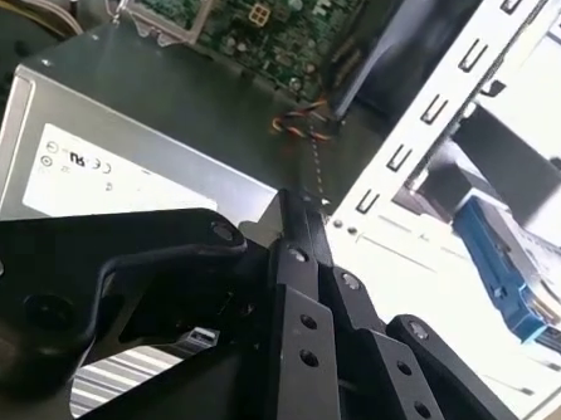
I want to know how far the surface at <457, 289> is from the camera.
I'd say 44.1 cm.
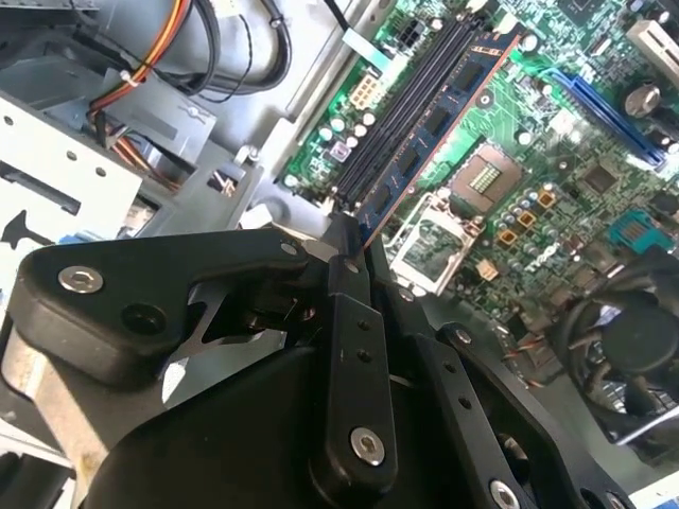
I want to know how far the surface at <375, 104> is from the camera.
I'd say 26.6 cm.
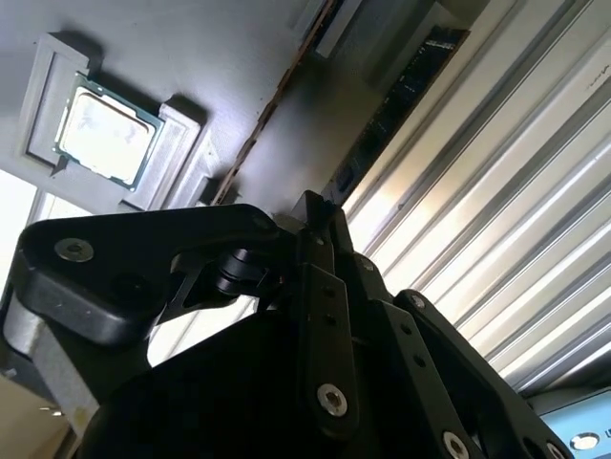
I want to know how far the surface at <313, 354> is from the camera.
I'd say 6.9 cm.
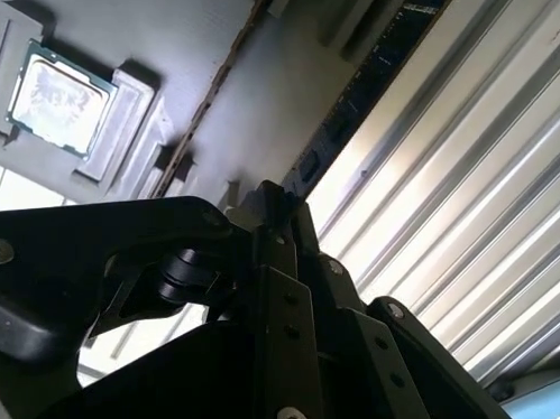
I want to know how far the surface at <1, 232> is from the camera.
I'd say 7.5 cm.
